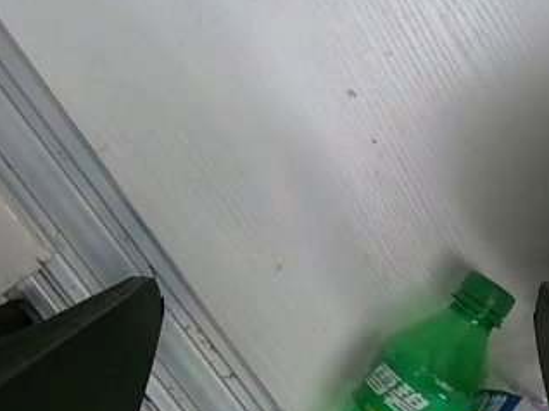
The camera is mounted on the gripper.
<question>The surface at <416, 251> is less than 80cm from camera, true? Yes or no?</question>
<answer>yes</answer>
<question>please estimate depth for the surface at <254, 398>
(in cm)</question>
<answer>40.9cm</answer>
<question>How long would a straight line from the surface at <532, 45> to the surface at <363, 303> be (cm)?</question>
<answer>17.6cm</answer>
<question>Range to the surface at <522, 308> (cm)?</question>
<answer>38.8cm</answer>
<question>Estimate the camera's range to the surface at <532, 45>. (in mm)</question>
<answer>371mm</answer>
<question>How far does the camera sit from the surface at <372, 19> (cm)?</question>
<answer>37.0cm</answer>
